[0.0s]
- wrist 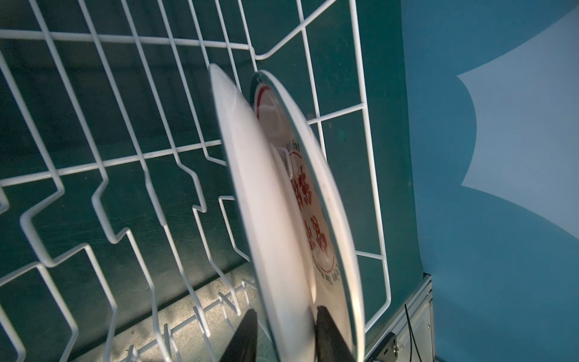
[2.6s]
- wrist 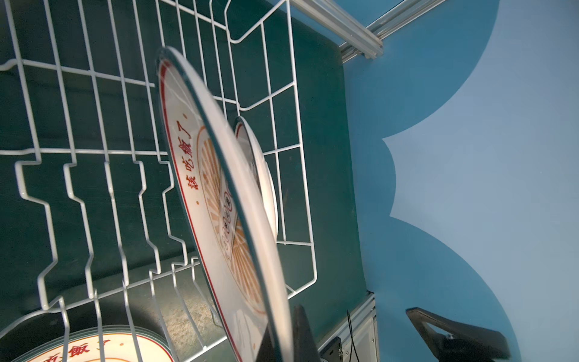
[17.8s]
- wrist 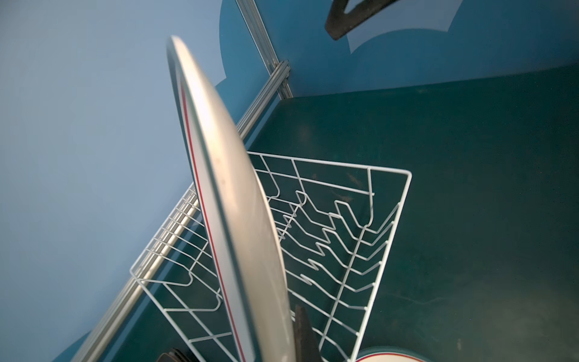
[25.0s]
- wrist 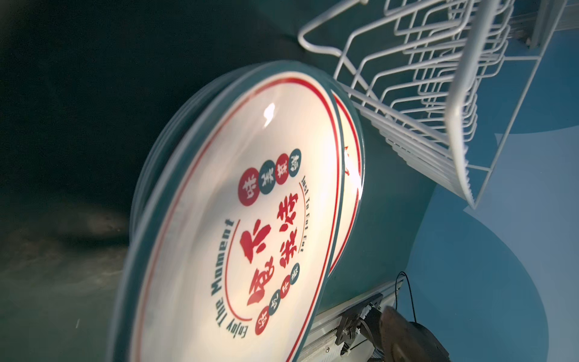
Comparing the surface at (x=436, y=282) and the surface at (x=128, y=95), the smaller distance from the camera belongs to the surface at (x=128, y=95).
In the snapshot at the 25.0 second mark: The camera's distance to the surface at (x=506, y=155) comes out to 0.55m.
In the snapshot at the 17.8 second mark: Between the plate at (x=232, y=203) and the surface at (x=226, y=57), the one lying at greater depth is the surface at (x=226, y=57).
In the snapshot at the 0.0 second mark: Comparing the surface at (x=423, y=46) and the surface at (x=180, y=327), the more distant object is the surface at (x=423, y=46).
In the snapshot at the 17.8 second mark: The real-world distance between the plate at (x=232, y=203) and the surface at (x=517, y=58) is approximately 0.66m.
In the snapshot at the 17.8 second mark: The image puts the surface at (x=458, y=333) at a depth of 0.26m.
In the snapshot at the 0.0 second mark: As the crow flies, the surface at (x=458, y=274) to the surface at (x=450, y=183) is 0.23m.
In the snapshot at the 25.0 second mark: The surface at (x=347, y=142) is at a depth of 0.18m.
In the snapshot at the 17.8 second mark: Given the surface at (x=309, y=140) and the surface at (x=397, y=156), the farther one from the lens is the surface at (x=309, y=140).
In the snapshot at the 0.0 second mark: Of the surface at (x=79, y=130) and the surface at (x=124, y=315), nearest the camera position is the surface at (x=79, y=130).
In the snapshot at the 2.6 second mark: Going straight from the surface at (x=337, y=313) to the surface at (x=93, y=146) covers 0.59m.
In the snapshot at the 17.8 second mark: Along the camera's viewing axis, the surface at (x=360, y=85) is 0.60m out.
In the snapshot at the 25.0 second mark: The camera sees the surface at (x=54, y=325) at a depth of 0.11m.
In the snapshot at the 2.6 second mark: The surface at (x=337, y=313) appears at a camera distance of 0.55m.
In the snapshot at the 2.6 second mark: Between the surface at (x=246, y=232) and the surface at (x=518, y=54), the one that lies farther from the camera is the surface at (x=518, y=54).
